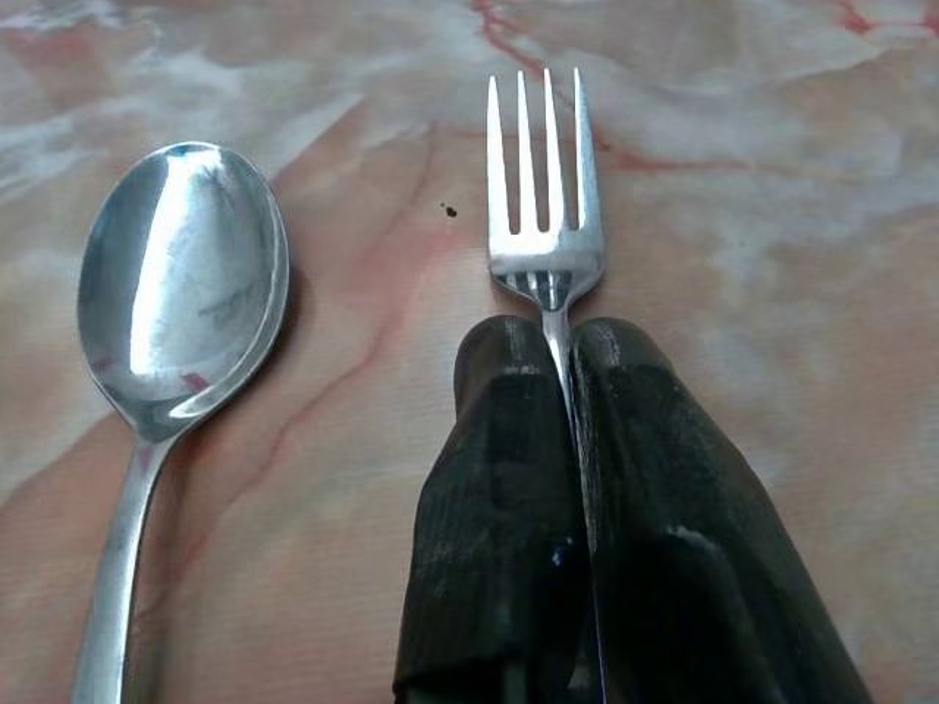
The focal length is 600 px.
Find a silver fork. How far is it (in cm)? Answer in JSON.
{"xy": [552, 264], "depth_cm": 12.9}
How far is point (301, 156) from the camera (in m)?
0.153
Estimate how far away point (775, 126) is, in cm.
15.1
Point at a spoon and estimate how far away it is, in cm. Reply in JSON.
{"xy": [184, 267], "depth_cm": 11.2}
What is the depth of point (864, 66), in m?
0.162
